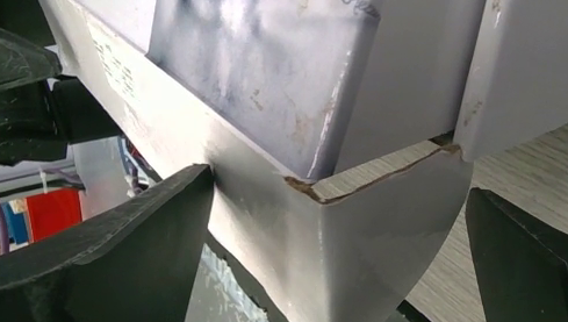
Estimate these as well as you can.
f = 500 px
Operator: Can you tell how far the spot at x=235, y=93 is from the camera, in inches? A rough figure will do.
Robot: around 5 inches
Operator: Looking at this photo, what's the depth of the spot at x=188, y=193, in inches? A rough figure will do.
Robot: around 5 inches
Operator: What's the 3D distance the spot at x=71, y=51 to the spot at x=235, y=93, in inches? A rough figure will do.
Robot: around 7 inches
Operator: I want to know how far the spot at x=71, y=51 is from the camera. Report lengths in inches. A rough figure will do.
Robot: around 11 inches
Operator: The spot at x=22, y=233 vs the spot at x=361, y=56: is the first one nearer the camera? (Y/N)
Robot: N
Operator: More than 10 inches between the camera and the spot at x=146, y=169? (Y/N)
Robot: Y
